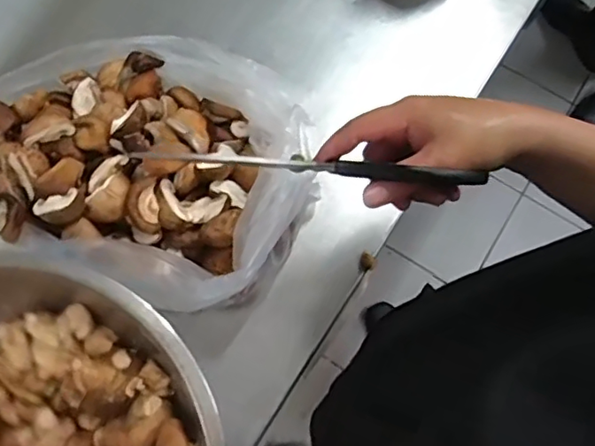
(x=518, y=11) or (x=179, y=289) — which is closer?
(x=179, y=289)

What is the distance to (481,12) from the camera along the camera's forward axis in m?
0.666

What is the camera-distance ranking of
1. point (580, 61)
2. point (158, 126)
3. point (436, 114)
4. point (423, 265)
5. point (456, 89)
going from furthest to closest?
point (580, 61)
point (423, 265)
point (456, 89)
point (158, 126)
point (436, 114)

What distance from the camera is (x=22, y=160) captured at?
1.617 feet

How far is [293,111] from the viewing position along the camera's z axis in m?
0.499

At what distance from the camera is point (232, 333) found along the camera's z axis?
61.2 cm

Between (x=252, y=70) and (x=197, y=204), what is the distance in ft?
0.447

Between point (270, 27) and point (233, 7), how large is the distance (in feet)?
0.159

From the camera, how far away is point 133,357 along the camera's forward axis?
0.441m

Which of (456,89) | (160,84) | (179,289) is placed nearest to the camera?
(179,289)

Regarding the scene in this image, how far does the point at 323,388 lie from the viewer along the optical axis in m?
1.386

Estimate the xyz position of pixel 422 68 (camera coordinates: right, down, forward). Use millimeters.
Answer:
(142, -175, 651)

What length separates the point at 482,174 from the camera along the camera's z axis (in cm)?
40.3

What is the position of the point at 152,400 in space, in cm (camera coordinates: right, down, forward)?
(-10.1, 12.3, 41.7)

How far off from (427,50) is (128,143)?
351mm

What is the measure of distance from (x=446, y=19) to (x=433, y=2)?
0.088 ft

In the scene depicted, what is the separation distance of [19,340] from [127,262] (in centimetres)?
9.5

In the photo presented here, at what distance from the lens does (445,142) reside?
0.395 metres

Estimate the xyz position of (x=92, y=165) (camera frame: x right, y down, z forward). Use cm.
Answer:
(-19.1, -5.4, 53.9)

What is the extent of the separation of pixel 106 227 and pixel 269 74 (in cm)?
20.0

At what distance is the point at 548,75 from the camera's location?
161.4cm

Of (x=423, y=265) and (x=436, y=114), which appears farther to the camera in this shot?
(x=423, y=265)

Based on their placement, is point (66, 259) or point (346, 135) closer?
point (346, 135)
